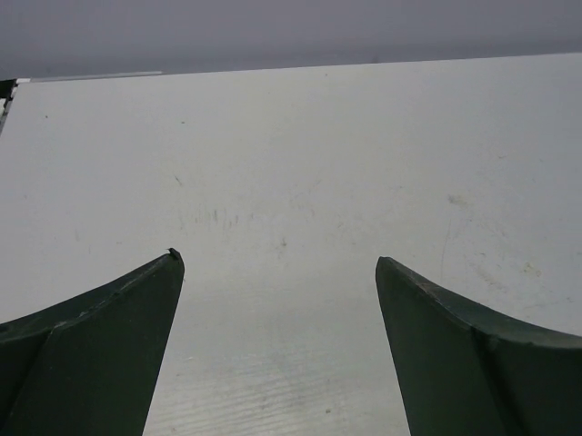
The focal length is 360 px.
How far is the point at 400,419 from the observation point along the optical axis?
0.258 meters

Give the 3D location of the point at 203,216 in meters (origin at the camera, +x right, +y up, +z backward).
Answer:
(-0.084, 0.005, -0.351)

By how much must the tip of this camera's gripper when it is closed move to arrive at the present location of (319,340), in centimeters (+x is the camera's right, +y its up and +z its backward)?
(3.0, -7.8, -13.9)

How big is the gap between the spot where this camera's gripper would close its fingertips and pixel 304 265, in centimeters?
17.9

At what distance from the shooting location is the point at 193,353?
276mm

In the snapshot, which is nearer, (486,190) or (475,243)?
(475,243)

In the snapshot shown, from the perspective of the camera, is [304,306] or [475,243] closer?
[304,306]

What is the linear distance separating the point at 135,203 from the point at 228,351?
0.581ft

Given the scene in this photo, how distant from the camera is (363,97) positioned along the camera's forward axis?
1.566ft

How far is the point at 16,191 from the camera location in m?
0.354

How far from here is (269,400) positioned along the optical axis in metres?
0.261

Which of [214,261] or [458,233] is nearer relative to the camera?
[214,261]

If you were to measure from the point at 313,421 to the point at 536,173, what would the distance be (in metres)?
0.374

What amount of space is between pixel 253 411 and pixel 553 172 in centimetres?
42.1

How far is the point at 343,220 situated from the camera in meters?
0.358

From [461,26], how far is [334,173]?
33.9 cm

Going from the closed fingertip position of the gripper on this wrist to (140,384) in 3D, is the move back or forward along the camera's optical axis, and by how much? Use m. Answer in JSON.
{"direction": "back", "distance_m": 0.039}

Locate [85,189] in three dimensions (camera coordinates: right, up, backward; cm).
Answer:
(-20.8, 3.3, -36.1)

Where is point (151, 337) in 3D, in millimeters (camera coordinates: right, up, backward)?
(-46, -38, -118)

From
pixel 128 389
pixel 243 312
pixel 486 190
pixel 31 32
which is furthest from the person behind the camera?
pixel 31 32

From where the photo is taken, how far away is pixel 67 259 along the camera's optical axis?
1.035 feet

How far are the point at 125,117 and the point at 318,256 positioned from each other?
290 millimetres

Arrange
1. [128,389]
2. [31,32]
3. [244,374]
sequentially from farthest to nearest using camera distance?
[31,32] → [244,374] → [128,389]

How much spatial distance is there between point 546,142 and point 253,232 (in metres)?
0.392

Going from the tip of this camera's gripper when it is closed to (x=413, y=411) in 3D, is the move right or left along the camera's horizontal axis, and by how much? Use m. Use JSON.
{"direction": "right", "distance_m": 0.042}

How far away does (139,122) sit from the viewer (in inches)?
16.67

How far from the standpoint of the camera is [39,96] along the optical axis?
439 millimetres
